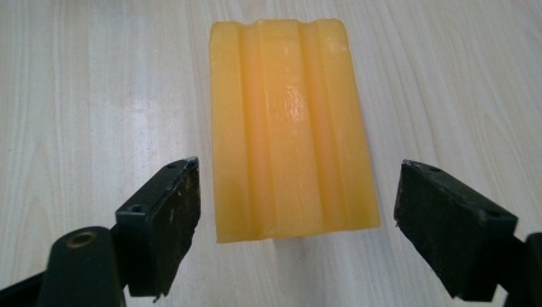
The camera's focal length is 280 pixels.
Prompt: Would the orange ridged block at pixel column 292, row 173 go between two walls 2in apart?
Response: no

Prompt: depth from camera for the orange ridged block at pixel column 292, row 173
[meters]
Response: 0.123

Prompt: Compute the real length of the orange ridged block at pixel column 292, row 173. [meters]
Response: 0.102

